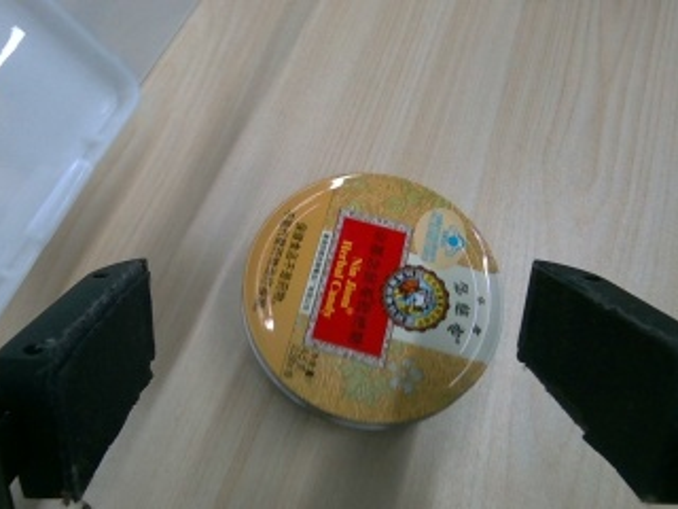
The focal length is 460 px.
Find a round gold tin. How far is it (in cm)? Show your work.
Pixel: (367, 285)
Opposite edges: (244, 301), (498, 301)
Span in the image = 498 − 244 = 254 px
Actual span ≈ 6.7 cm
Depth = focal length × actual span / span in the image = 460 × 6.7 / 254 = 12.1 cm
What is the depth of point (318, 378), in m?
0.114
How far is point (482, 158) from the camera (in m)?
0.168
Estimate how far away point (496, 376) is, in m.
0.139
